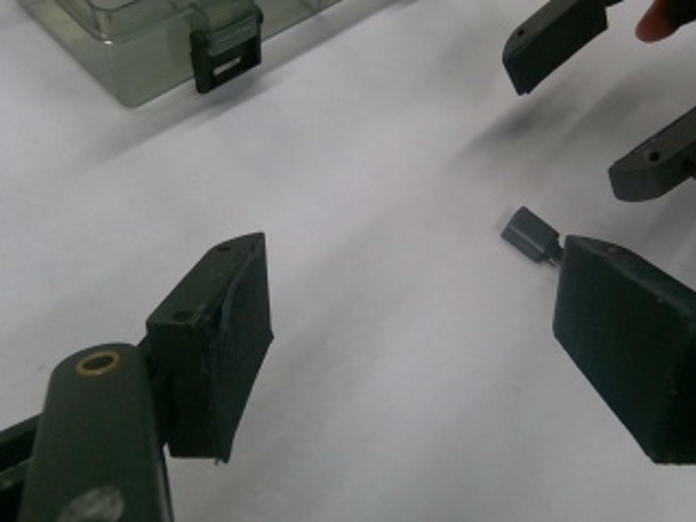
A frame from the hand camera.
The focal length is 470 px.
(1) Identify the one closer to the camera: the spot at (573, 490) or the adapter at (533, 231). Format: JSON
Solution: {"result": "spot at (573, 490)"}
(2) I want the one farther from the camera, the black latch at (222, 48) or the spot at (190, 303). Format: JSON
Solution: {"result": "black latch at (222, 48)"}
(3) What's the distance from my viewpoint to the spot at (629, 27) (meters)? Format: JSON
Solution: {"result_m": 0.261}
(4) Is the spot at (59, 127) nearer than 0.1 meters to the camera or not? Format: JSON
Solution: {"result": false}
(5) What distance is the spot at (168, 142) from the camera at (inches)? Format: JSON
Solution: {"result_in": 6.5}
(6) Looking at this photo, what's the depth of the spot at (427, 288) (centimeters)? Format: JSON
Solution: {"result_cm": 16.3}
